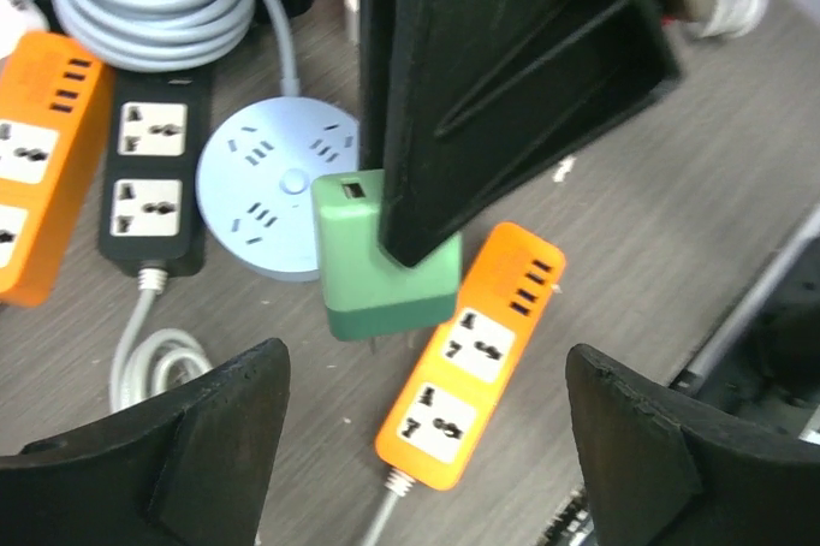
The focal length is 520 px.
Question: Splitting the image with a vertical line between the round blue socket hub at (273, 180) and the bigger orange power strip at (9, 180), is the bigger orange power strip at (9, 180) in the left or right part?
(1) right
(2) left
Answer: 2

Question: To slide the black power strip at (152, 168) toward the centre of the photo, which side of it should I push, right or left?
(1) right
(2) left
Answer: 2

Question: If the gripper were directly over the small orange power strip at (467, 362) but should be over the bigger orange power strip at (9, 180), which way should it shift to correct the error, right or left?
(1) left
(2) right
Answer: 1

Question: If I'm facing the camera, should I look to my right or left of the small orange power strip at (467, 362) to find the round blue socket hub at (273, 180)?
(1) right
(2) left
Answer: 1

